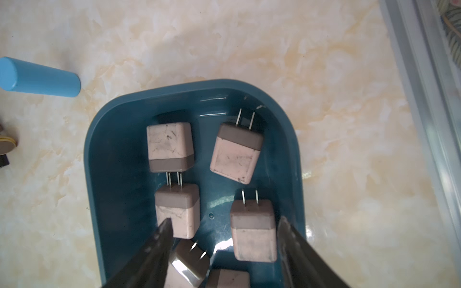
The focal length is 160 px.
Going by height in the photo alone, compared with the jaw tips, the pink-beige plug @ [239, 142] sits higher.
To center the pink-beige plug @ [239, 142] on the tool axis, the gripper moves 0.4 inches right and 0.9 inches up.
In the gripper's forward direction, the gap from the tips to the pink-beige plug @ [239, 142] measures 2.6 inches.
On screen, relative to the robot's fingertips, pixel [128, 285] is lower.
